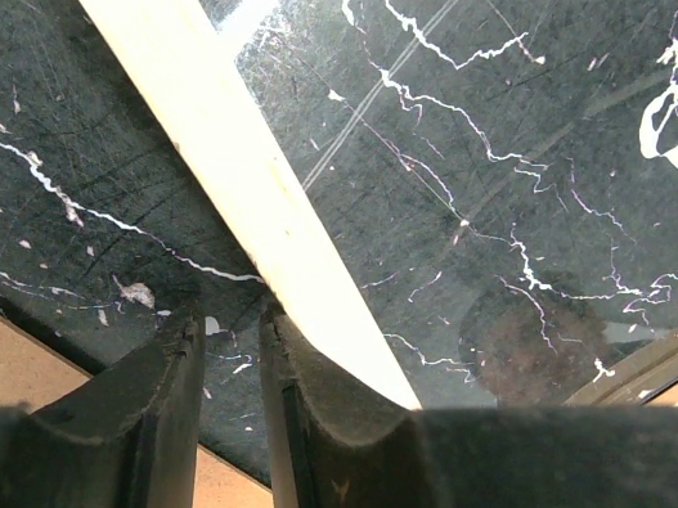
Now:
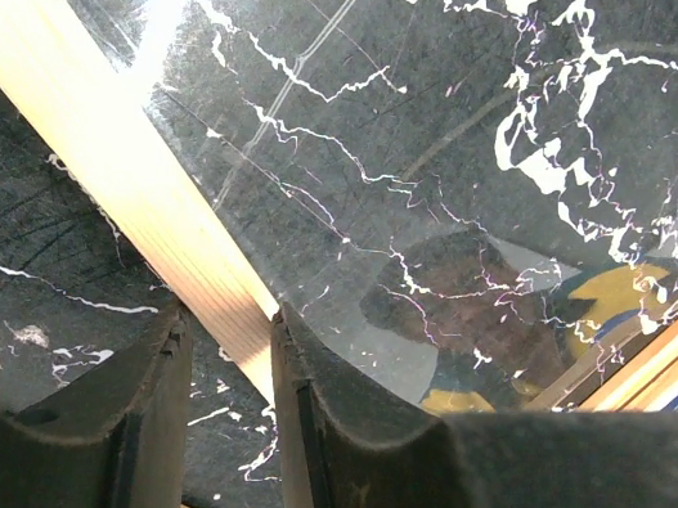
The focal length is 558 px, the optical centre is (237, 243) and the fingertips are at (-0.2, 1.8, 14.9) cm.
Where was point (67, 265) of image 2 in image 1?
[179, 224]
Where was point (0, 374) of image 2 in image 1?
[105, 330]
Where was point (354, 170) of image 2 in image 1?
[479, 146]
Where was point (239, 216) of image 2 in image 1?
[355, 187]
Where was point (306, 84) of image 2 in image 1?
[436, 48]
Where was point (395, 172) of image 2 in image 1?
[524, 152]
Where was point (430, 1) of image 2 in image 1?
out of view
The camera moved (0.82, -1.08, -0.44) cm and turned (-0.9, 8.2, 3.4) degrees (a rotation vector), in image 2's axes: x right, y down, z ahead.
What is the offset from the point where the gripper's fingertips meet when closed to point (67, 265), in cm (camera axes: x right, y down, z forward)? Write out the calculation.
Same point in image 1: (179, 224)
Lens distortion: small
Corrected for the turn = (179, 224) rotated by (0.9, -8.2, -3.4) degrees = (95, 221)
Shift in y = 221 - 265 = -44 px
Pixels from centre = 221 - 243 = -22 px
Depth = (focal length * move down - pixels from centre * move ahead) / shift = (558 * (-1.08) - (-22) * (-0.44)) / (-44) = (-602.64 - 9.68) / (-44) = -612.32 / (-44) = 13.9 cm
Right of the camera = (x - centre x) * depth / focal length = (67 - 237) * 13.9 / 558 = -4.2 cm
Down from the camera = (y - centre y) * depth / focal length = (265 - 243) * 13.9 / 558 = 0.5 cm
From the fingertips = (right, down, depth) - fingertips = (-4.2, 0.5, 13.9) - (-0.2, 1.8, 14.9) = (-4.0, -1.3, -1.0) cm
Is that point where the fingertips would close? maybe
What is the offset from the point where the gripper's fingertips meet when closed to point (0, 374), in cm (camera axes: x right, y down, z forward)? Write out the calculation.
Same point in image 1: (105, 330)
Lens distortion: small
Corrected for the turn = (105, 330) rotated by (0.9, -8.2, -3.4) degrees = (23, 335)
Shift in y = 335 - 374 = -39 px
Pixels from centre = 335 - 243 = 92 px
Depth = (focal length * move down - pixels from centre * move ahead) / shift = (558 * (-1.08) - 92 * (-0.44)) / (-39) = (-602.64 - (-40.48)) / (-39) = -562.16 / (-39) = 14.4 cm
Right of the camera = (x - centre x) * depth / focal length = (0 - 237) * 14.4 / 558 = -6.1 cm
Down from the camera = (y - centre y) * depth / focal length = (374 - 243) * 14.4 / 558 = 3.4 cm
From the fingertips = (right, down, depth) - fingertips = (-6.1, 3.4, 14.4) - (-0.2, 1.8, 14.9) = (-5.9, 1.6, -0.5) cm
Is that point where the fingertips would close? no
